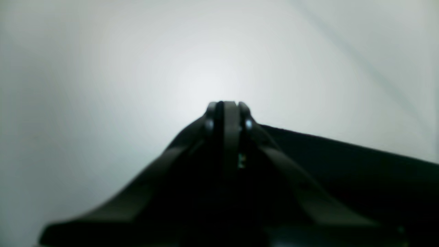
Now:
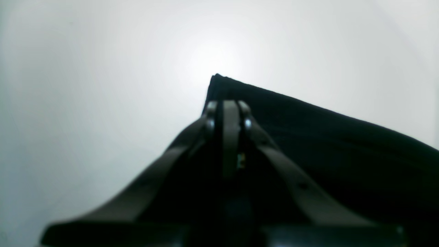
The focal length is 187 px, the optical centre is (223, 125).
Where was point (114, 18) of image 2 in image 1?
[87, 114]
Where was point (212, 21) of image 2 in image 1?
[197, 106]
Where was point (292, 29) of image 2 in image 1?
[283, 105]
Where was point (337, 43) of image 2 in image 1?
[332, 115]
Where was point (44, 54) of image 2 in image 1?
[7, 167]
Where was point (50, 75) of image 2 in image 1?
[14, 192]
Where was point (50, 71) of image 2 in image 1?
[14, 187]
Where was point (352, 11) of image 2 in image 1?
[345, 76]
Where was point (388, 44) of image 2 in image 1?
[385, 109]
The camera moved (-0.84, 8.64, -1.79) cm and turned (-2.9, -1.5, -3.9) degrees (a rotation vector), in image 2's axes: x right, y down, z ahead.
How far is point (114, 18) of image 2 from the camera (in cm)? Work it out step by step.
Same point in image 1: (87, 114)
Lens distortion: small
Corrected for the turn = (87, 114) rotated by (2.9, 1.5, 3.9) degrees = (95, 96)
Parallax in y = 96 − 18 = 78 px
Pixels from centre = 96 − 125 = -29 px
Depth = (focal length × move down − pixels from centre × move ahead) ÷ parallax = (187 × 8.64 − (-29) × (-1.79)) ÷ 78 = (1615.68 − 51.91) ÷ 78 = 1563.77 ÷ 78 = 20.0 cm
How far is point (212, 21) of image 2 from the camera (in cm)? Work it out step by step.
Same point in image 1: (197, 106)
Lens distortion: small
Corrected for the turn = (197, 106) rotated by (2.9, 1.5, 3.9) degrees = (203, 95)
Parallax in y = 95 − 21 = 74 px
Pixels from centre = 95 − 125 = -30 px
Depth = (focal length × move down − pixels from centre × move ahead) ÷ parallax = (187 × 8.64 − (-30) × (-1.79)) ÷ 74 = (1615.68 − 53.7) ÷ 74 = 1561.98 ÷ 74 = 21.1 cm
